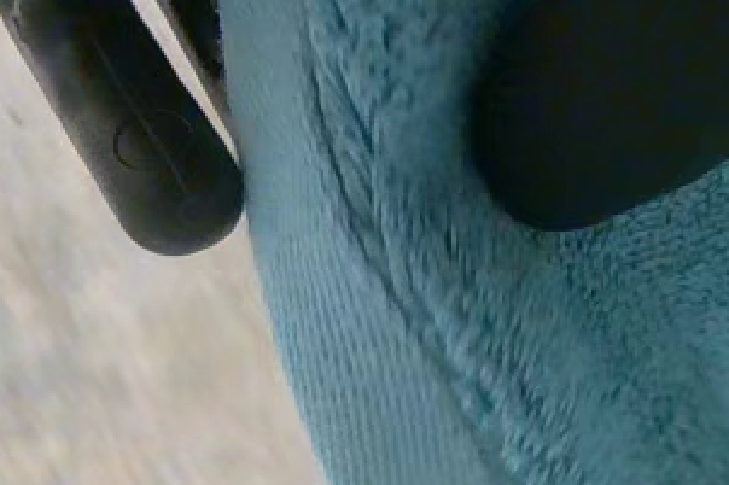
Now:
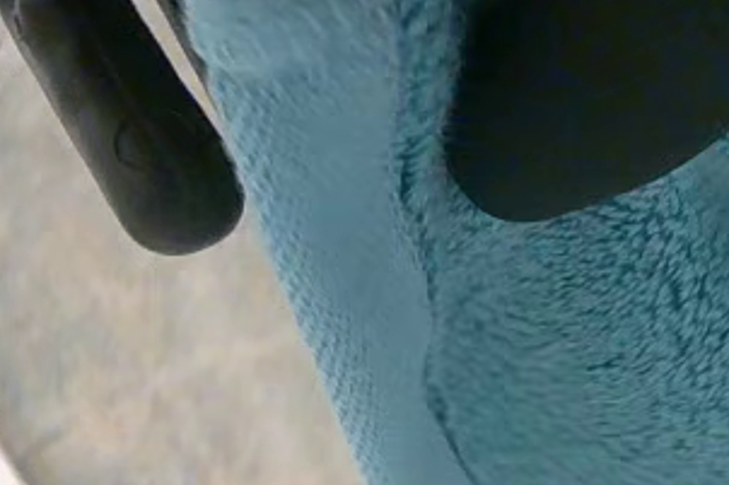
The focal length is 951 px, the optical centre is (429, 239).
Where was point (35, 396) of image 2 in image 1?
out of view
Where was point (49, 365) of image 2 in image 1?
out of view
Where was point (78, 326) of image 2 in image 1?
out of view
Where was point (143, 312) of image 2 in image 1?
out of view
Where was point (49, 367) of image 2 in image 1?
out of view
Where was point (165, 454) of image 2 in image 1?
out of view
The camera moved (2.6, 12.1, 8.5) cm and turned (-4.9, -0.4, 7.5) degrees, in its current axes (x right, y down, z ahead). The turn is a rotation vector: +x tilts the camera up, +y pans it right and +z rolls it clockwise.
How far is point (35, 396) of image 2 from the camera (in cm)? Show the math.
In image 1: out of view, so can't triangulate
Depth by eye ≈ 55.9 cm
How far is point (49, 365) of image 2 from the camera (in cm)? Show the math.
In image 1: out of view, so can't triangulate
Depth by eye ≈ 55.8 cm
